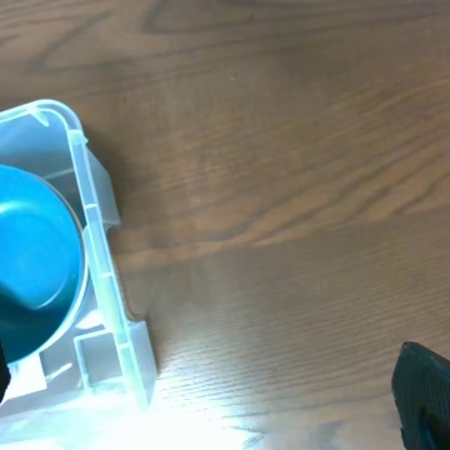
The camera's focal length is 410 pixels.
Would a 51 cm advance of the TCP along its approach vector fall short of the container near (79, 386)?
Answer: No.
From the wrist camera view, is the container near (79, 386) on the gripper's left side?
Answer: Yes.
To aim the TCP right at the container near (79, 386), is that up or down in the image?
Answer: down
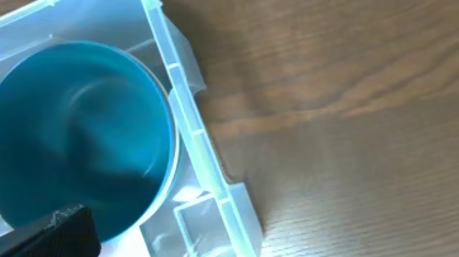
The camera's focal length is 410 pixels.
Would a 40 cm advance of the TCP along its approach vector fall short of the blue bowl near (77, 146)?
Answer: No.
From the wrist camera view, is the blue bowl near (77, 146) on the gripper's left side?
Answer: Yes.
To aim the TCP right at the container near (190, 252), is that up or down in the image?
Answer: down
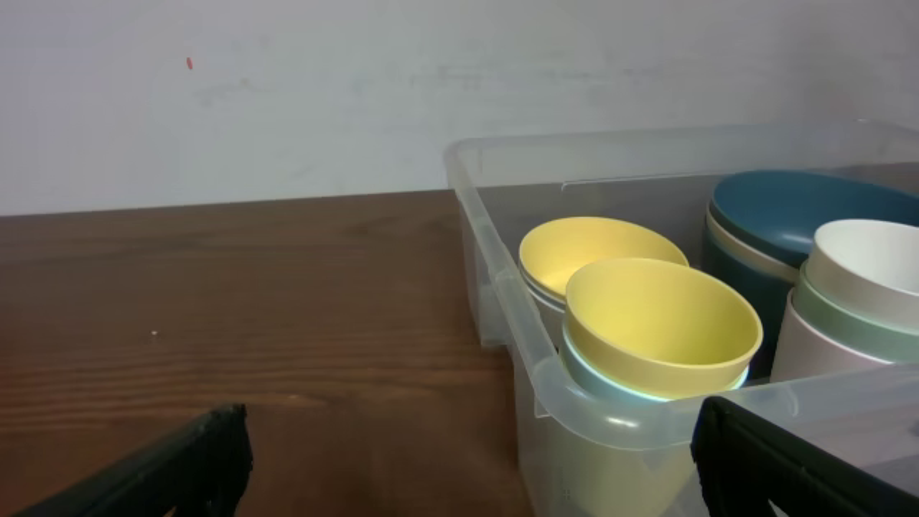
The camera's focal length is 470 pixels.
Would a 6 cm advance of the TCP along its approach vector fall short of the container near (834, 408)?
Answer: No.
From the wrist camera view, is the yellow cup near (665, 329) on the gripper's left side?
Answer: No.
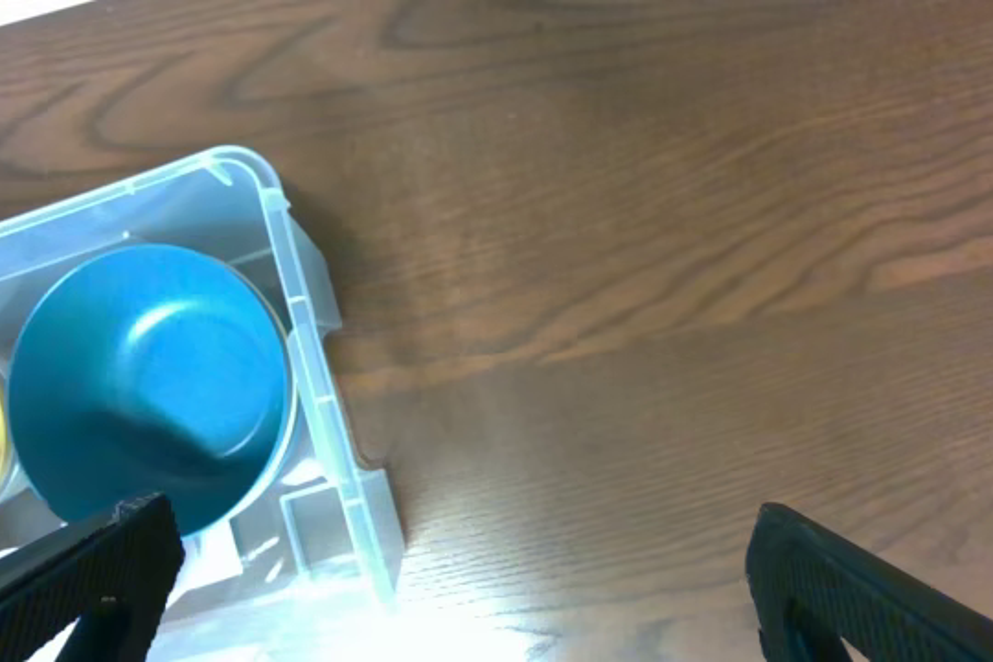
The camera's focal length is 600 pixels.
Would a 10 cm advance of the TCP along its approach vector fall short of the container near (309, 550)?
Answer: Yes.
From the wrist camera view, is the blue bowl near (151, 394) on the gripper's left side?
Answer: Yes.
